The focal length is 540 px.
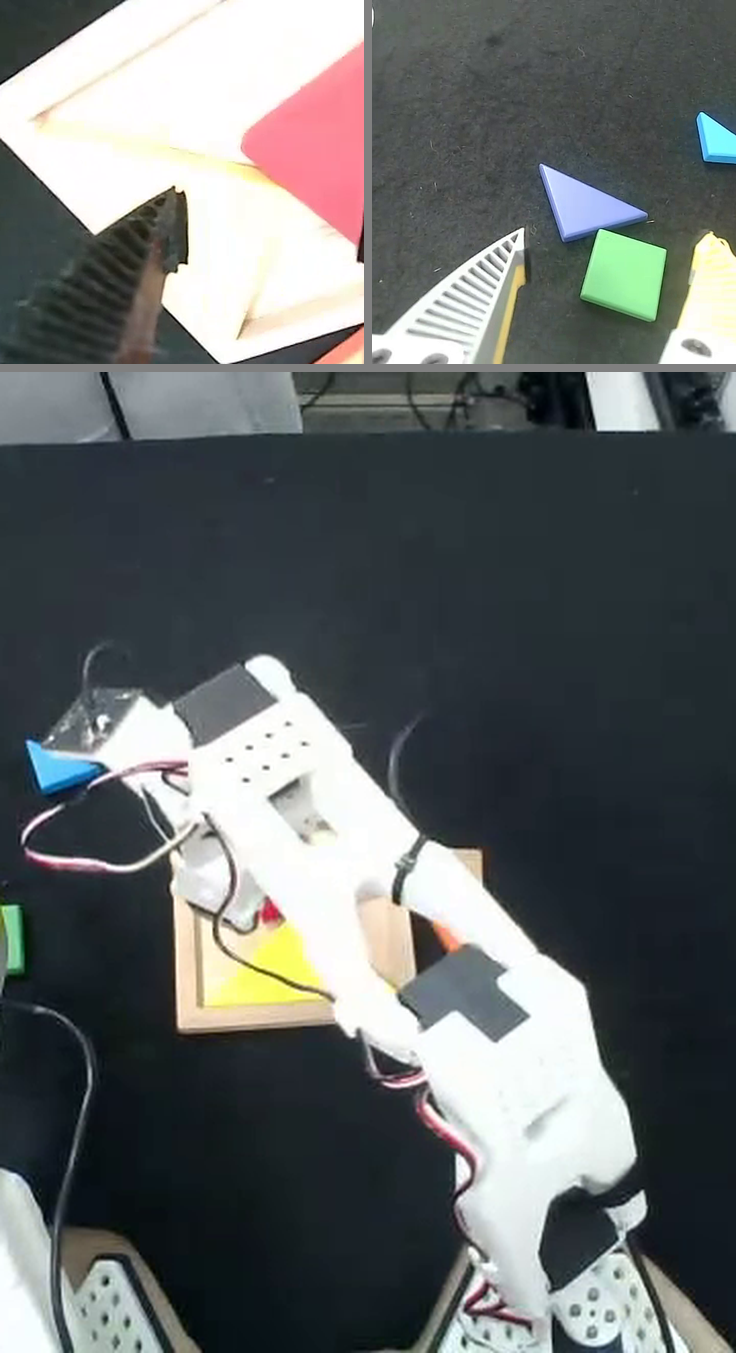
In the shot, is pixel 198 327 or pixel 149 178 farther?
pixel 198 327

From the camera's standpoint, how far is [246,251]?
16.8cm

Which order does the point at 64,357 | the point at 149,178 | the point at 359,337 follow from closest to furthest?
the point at 64,357
the point at 149,178
the point at 359,337

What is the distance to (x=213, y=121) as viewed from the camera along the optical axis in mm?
143

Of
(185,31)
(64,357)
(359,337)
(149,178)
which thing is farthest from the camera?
(359,337)

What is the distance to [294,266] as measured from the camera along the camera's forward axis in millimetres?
172

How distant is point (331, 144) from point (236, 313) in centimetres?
7.4

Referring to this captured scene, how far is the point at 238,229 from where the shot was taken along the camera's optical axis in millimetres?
163

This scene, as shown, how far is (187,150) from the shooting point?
151 mm

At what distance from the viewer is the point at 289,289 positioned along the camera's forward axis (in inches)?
7.05

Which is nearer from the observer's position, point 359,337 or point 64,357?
point 64,357

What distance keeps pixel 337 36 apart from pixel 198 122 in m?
0.042

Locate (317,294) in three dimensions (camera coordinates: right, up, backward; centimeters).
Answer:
(4.4, -3.7, -17.9)

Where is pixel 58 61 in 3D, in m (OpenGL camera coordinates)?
(-0.030, 0.030, -0.134)

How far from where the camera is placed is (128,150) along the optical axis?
0.148 meters

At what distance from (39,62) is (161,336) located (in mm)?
112

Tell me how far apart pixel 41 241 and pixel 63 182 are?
0.098ft

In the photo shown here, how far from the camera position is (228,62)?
0.132m

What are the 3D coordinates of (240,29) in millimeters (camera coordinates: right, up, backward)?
(14, 37, -126)

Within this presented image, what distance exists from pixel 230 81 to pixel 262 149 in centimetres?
2.1

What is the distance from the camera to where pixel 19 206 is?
17.1 cm
